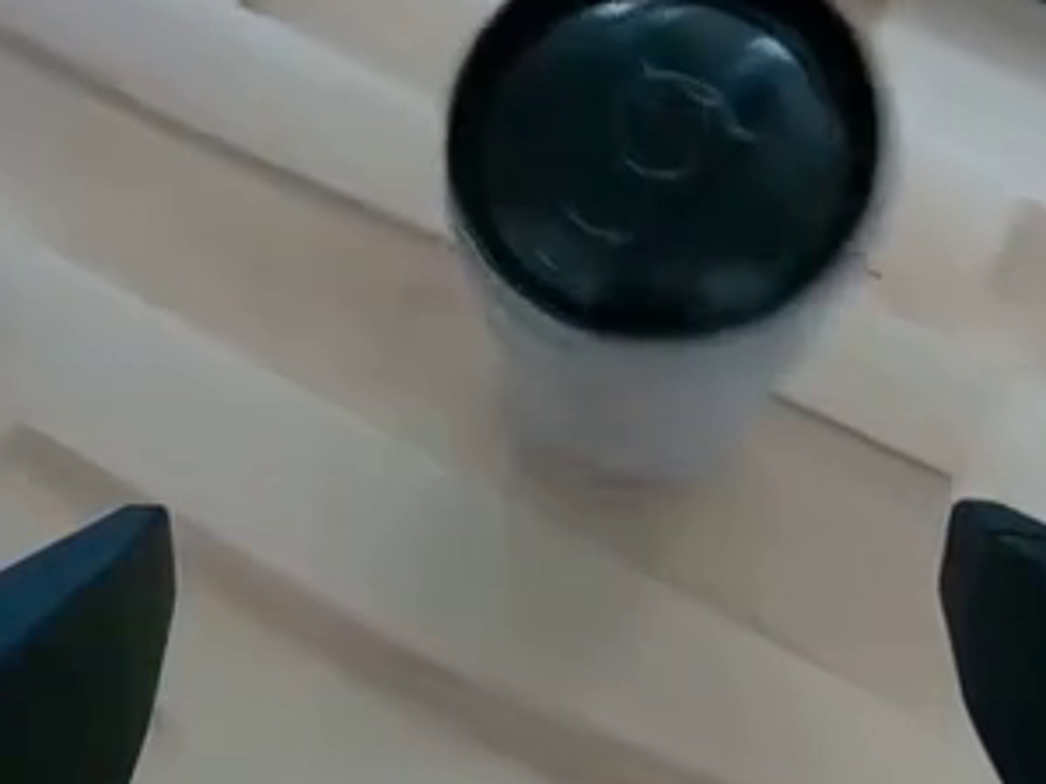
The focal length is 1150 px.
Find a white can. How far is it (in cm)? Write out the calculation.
Position in the image: (666, 138)
Endpoints: (453, 208), (876, 208)
Apparent size = 876 - 453 = 423 px
Real size ≈ 5.2 cm
Depth = focal length * real size / apparent size = 1150 * 5.2 / 423 = 14.1 cm
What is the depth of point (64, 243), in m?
0.327
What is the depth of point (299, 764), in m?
0.285
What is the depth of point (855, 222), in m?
0.139
